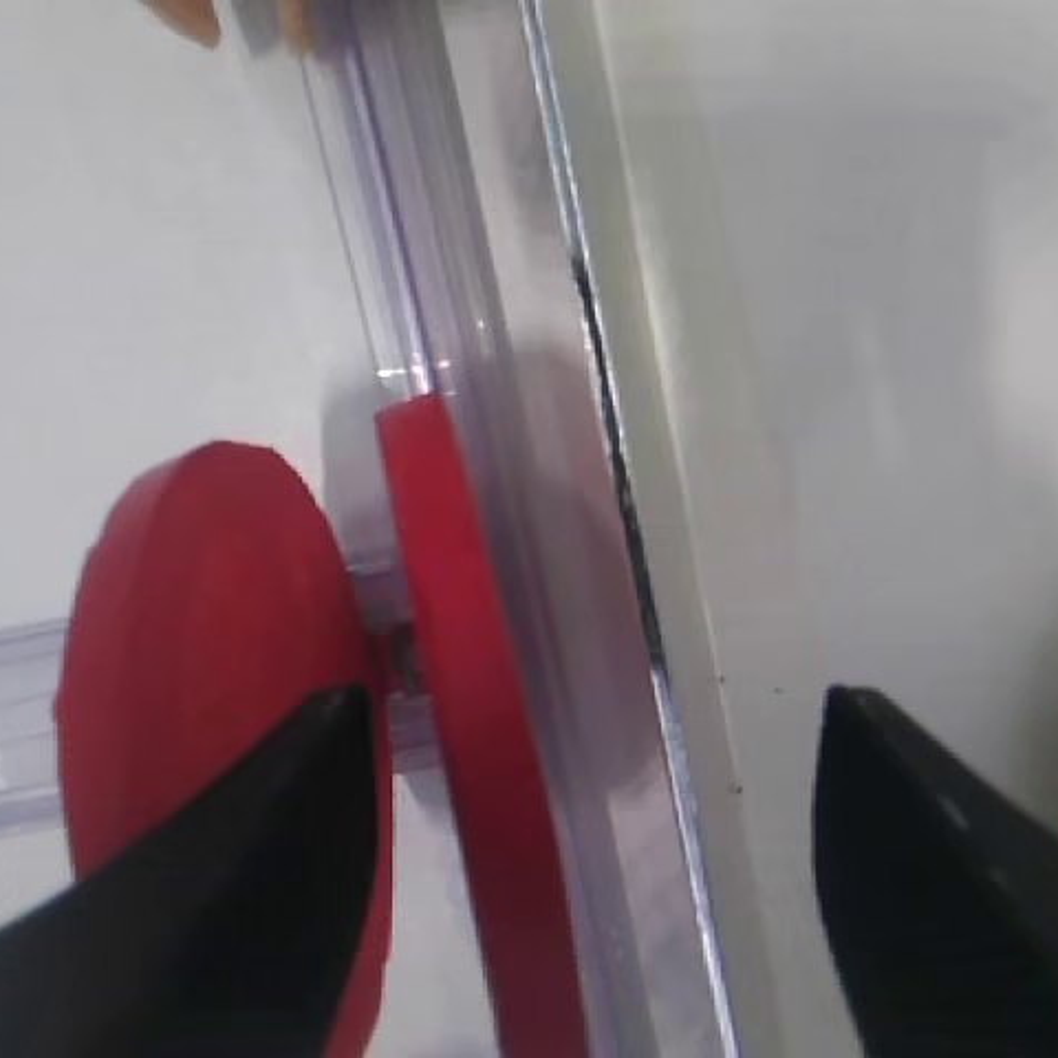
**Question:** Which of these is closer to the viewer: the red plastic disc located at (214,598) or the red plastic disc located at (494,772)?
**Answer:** The red plastic disc located at (494,772)

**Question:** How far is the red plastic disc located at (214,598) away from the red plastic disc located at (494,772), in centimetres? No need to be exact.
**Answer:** 4 cm

